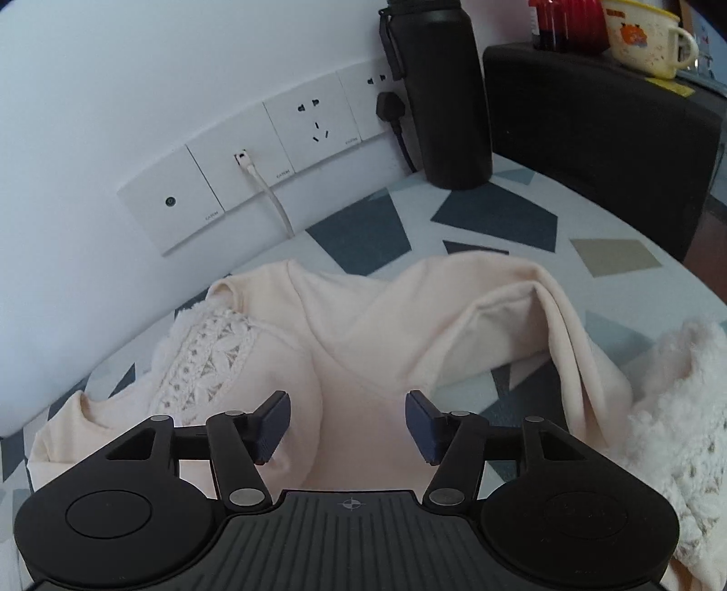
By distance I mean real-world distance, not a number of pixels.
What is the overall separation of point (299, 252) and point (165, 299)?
168mm

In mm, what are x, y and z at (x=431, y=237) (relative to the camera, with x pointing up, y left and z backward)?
(75, -79, -306)

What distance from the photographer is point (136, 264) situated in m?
0.318

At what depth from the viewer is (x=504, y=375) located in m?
0.203

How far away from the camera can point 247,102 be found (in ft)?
0.899

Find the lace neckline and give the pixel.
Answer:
(204,358)

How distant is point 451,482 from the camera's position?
2.37 inches

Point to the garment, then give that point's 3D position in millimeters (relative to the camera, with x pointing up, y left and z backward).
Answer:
(363,345), at (-18, -11, -231)

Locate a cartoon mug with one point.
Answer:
(644, 38)

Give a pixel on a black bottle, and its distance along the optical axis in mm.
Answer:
(445, 91), 262 mm

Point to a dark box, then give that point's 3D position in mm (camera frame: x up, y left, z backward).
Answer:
(604,127), at (186, -251, -220)

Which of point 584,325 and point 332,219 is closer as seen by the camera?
point 584,325

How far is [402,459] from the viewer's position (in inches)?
7.22

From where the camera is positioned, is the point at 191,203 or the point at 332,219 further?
the point at 332,219

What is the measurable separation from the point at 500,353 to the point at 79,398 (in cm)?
41.5

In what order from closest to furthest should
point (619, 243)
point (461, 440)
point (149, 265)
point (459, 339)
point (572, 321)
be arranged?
point (461, 440), point (572, 321), point (459, 339), point (619, 243), point (149, 265)

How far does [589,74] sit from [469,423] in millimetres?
346

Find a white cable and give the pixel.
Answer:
(272, 200)

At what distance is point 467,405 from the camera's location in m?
0.199

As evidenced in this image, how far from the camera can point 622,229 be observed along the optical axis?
24.1cm

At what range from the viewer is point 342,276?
0.924ft

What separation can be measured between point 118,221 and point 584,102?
19.17 inches

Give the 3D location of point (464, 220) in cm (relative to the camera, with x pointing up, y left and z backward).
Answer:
(9.5, -11.4, -30.8)
